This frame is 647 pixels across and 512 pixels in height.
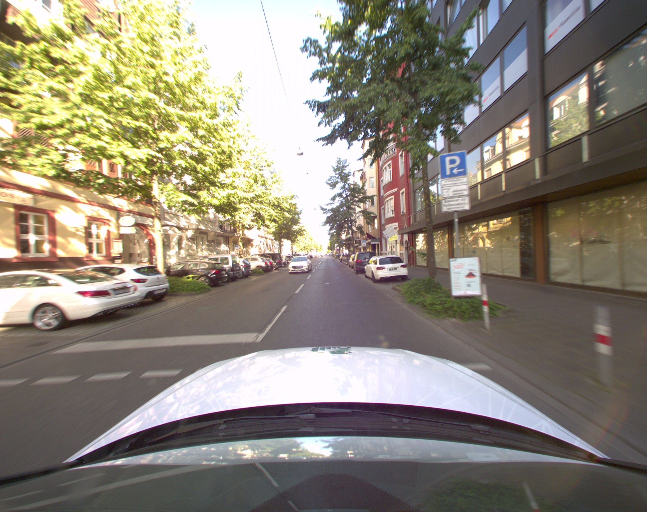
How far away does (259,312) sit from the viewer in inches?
261

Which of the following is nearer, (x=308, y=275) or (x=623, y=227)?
(x=623, y=227)

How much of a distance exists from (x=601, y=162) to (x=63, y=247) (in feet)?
64.1

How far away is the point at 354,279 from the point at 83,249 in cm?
1440

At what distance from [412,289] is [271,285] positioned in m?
7.77

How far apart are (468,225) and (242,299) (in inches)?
455

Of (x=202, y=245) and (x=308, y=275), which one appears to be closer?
(x=308, y=275)

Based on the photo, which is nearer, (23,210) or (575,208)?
(575,208)

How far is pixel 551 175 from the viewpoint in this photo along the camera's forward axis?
782 cm

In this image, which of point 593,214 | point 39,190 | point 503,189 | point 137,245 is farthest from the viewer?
point 137,245

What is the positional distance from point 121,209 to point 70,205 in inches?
117

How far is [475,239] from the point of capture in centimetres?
1206

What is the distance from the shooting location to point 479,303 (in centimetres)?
538

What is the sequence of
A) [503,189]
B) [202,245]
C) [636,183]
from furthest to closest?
[202,245] > [503,189] > [636,183]

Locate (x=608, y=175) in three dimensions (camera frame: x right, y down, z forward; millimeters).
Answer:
(6059, -1686, 5231)

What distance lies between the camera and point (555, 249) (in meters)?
7.93

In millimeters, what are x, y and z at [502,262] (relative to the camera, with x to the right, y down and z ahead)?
(7401, 333, 10283)

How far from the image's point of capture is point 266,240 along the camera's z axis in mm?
49911

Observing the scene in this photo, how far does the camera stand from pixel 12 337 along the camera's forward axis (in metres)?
5.28

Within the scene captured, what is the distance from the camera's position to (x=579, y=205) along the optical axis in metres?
7.10

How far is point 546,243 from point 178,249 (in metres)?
24.1

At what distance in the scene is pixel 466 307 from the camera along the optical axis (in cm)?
544

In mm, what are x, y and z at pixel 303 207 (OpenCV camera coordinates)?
(-4055, -7854, 40783)
